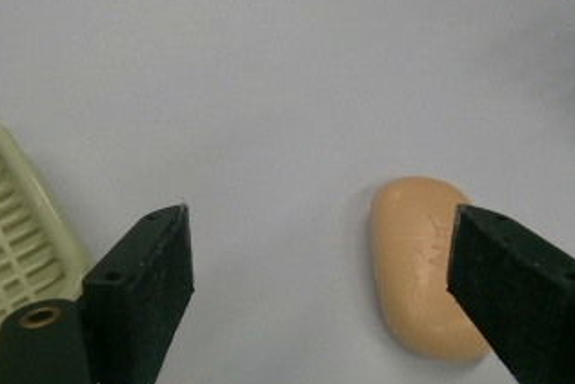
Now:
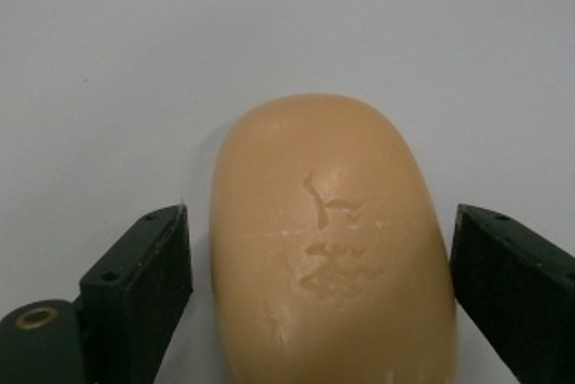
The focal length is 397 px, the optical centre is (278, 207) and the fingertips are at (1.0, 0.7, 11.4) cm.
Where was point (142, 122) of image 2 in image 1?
[316, 182]
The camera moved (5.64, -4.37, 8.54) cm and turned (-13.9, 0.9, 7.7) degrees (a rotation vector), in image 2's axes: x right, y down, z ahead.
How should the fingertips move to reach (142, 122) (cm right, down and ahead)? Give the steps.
Match in image 1: (316, 182)
Lens distortion: small
Without the rotation = (316, 182) rotated by (13.9, -0.9, -7.7) degrees = (301, 77)
Disparity in x = 301 - 142 = 159 px
Pixels from centre = 301 - 278 = 23 px
Depth = (focal length * move right - pixels from centre * move ahead) / disparity = (397 * 5.64 - 23 * 8.54) / 159 = (2239.08 - 196.42) / 159 = 2042.66 / 159 = 12.8 cm
Right of the camera = (x - centre x) * depth / focal length = (142 - 278) * 12.8 / 397 = -4.4 cm
Down from the camera = (y - centre y) * depth / focal length = (122 - 207) * 12.8 / 397 = -2.7 cm
Offset = (right, down, depth) - fingertips = (-4.4, -2.7, 12.8) - (1.0, 0.7, 11.4) = (-5.4, -3.4, 1.4) cm
If I closed now, would that point be between the fingertips? no
